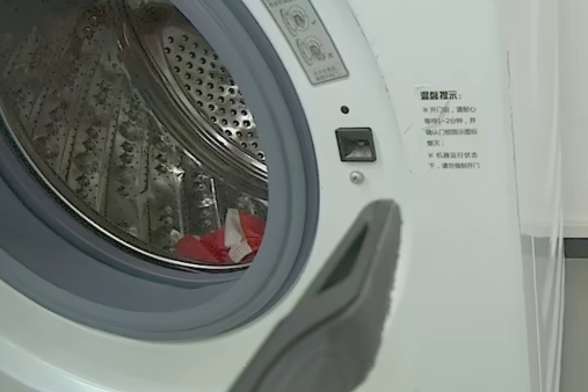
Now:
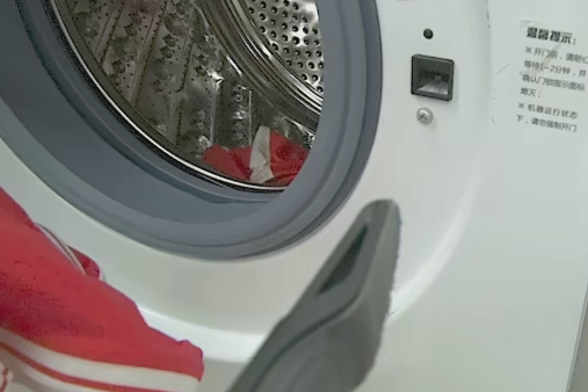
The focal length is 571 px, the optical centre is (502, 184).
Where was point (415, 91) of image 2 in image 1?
[344, 158]
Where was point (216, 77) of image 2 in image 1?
[177, 171]
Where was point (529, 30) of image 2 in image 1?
[422, 94]
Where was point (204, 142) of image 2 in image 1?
[175, 234]
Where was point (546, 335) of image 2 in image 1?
[501, 345]
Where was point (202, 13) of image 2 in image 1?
[154, 115]
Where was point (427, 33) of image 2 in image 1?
[344, 109]
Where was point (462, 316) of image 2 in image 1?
[425, 343]
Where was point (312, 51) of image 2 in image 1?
[263, 130]
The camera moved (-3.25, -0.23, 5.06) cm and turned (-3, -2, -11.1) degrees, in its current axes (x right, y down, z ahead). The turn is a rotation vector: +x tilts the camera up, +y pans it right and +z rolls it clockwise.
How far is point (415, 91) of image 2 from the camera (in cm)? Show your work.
Match in image 1: (344, 158)
Lens distortion: small
With the camera's turn undone = (344, 158) rotated by (3, 2, 11.1) degrees = (375, 101)
Shift in x = 375 - 415 = -40 px
Pixels from centre = 375 - 502 = -127 px
Depth = (focal length * move right - pixels from centre * move ahead) / shift = (571 * (-3.25) - (-127) * 5.06) / (-40) = (-1855.75 - (-642.62)) / (-40) = -1213.13 / (-40) = 30.3 cm
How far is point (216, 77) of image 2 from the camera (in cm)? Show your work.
Match in image 1: (177, 171)
Lens distortion: small
With the camera's turn undone = (177, 171) rotated by (3, 2, 11.1) degrees = (212, 82)
Shift in y = 82 - 77 = 5 px, too small to triangulate
Depth by eye: about 72.7 cm
